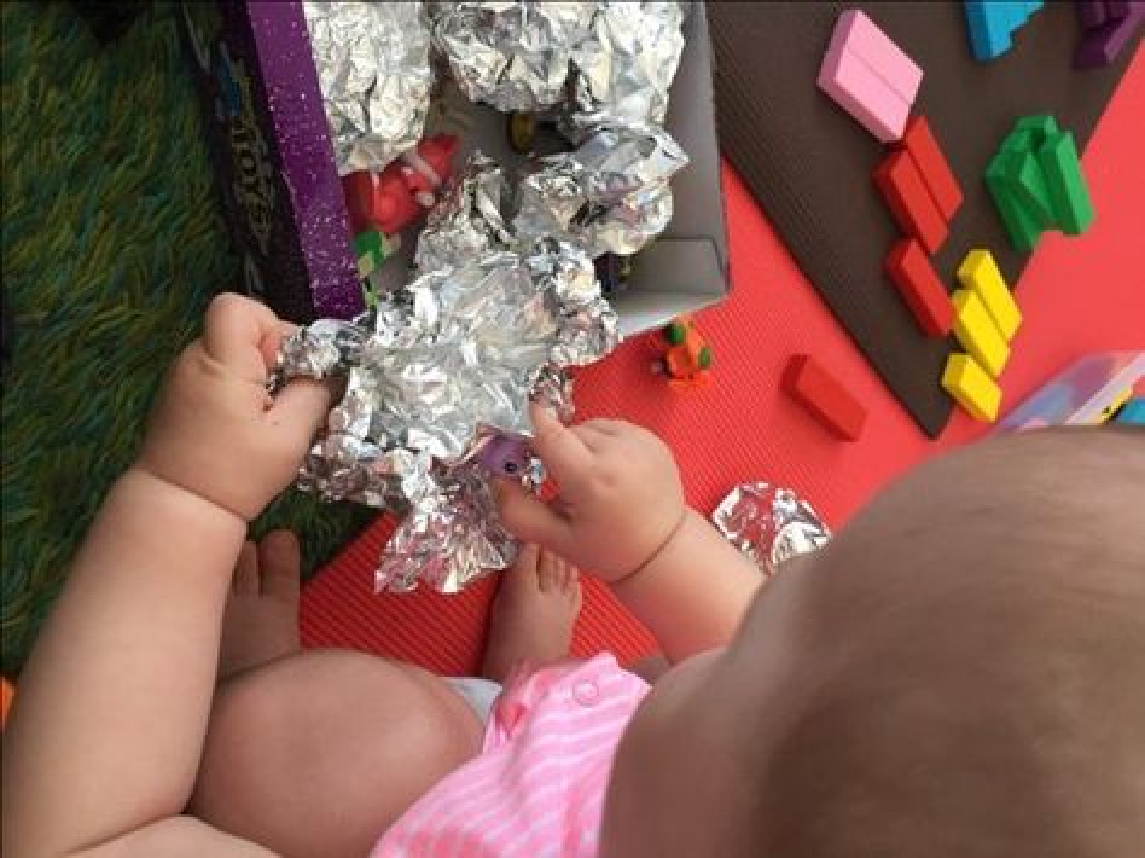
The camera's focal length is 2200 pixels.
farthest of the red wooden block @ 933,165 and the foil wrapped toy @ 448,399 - the red wooden block
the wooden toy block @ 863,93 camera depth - 45 inches
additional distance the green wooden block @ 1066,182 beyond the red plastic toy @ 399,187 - 8 inches
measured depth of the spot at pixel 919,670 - 26 inches
